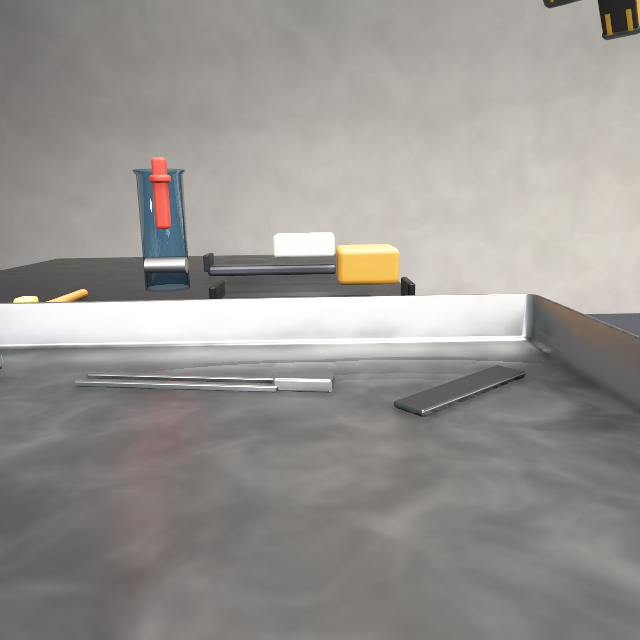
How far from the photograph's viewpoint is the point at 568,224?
480.1 centimetres

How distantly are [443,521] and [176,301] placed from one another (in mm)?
415

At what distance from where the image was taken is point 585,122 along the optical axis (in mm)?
4627

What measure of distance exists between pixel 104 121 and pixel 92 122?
0.334 ft

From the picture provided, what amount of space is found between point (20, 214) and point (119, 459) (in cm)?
518.2

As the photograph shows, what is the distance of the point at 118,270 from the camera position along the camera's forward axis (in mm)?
1438

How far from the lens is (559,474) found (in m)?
0.310

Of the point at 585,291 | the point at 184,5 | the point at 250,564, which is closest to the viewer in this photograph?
the point at 250,564

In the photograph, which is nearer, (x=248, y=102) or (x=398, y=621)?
(x=398, y=621)

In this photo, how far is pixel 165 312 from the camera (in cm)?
60.3

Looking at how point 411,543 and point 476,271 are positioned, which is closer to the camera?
point 411,543

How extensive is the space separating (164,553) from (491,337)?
0.454 metres

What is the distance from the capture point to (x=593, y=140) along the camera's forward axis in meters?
4.657

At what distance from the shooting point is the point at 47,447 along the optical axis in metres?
0.358

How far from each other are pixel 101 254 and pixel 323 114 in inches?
89.66

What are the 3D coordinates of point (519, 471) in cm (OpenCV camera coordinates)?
(11.4, 8.7, 31.5)

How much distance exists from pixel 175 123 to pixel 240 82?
25.30 inches

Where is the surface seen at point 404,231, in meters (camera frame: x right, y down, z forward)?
(0.739, -0.774, 4.812)

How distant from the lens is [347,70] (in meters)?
4.542

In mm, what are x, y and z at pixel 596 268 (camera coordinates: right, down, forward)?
(2451, -456, 4880)

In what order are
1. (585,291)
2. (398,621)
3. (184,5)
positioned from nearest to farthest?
(398,621)
(184,5)
(585,291)

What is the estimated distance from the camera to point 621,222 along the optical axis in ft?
15.740

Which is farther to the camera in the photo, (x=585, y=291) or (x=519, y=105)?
(x=585, y=291)
